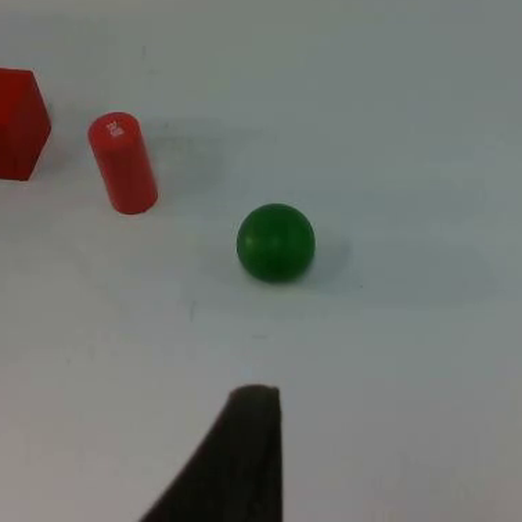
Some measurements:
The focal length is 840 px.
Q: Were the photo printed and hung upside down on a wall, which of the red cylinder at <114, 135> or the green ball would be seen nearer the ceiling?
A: The green ball.
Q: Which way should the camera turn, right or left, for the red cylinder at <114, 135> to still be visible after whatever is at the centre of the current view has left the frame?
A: Left.
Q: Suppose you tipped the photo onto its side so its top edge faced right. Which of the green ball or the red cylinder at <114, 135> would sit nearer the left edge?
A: The green ball.
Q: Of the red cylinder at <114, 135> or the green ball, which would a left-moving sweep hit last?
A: The red cylinder.
